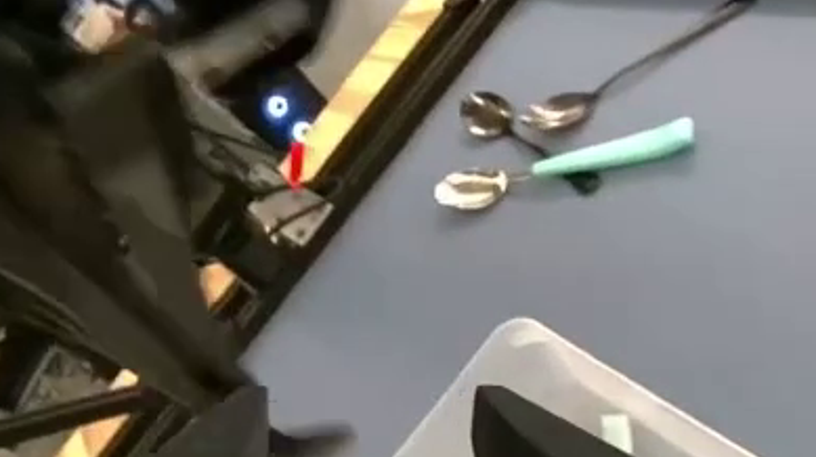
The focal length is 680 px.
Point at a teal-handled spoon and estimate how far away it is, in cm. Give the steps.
Pixel: (473, 187)
Opposite edges: (438, 198), (692, 137)
Apparent span = sqrt((692 - 438)**2 + (198 - 137)**2) = 261 px
Physical span ~ 19.2 cm
Depth = focal length * physical span / apparent span = 680 * 19.2 / 261 = 50.0 cm
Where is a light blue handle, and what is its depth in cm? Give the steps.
Pixel: (640, 149)
Opposite edges: (545, 175), (692, 132)
Apparent span = sqrt((692 - 545)**2 + (175 - 132)**2) = 153 px
Physical span ~ 10.0 cm
Depth = focal length * physical span / apparent span = 680 * 10.0 / 153 = 44.4 cm
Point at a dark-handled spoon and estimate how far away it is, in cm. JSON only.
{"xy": [485, 110], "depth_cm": 57.6}
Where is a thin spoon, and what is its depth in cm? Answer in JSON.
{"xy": [565, 112], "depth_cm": 52.2}
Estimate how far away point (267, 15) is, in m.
0.176
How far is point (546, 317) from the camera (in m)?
0.447
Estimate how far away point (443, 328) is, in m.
0.507
